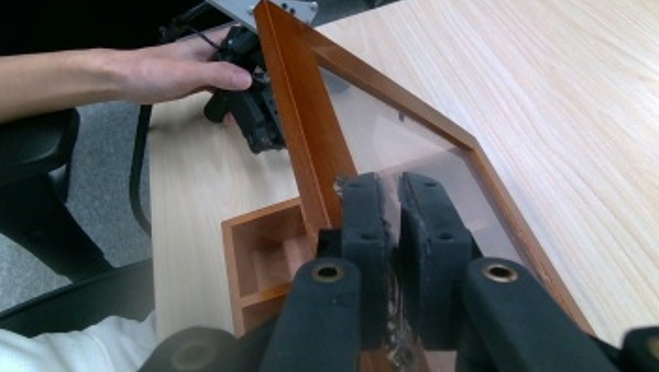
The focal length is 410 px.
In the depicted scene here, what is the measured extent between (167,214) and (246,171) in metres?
0.082

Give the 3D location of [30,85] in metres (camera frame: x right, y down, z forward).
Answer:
(-0.252, -0.086, 0.356)

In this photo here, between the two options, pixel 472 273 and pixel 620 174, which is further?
pixel 620 174

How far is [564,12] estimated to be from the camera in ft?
1.444

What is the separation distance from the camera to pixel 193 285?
344 mm

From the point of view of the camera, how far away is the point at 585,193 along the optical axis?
324mm

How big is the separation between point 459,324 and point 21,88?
1.353 ft

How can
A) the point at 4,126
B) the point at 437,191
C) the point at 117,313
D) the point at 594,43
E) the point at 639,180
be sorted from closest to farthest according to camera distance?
the point at 437,191, the point at 639,180, the point at 4,126, the point at 594,43, the point at 117,313

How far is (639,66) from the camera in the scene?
382 millimetres

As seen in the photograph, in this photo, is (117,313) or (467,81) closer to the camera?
(467,81)

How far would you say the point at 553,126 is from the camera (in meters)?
0.364

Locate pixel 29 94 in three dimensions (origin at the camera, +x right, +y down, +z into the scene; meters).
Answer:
(-0.256, -0.078, 0.360)

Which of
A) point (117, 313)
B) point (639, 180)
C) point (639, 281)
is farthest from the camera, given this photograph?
point (117, 313)

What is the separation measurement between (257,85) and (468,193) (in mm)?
195

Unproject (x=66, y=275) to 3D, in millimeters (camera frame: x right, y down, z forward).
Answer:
(-344, 118, 552)

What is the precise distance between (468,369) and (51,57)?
1.354ft

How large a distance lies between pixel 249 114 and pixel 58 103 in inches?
6.92

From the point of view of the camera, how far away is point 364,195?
9.9cm

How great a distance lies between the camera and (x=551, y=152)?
350 mm

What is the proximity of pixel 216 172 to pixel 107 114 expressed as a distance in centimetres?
128.0

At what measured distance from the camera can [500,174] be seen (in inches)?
13.62

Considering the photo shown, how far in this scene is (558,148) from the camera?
351 millimetres

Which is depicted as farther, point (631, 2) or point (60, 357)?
point (631, 2)
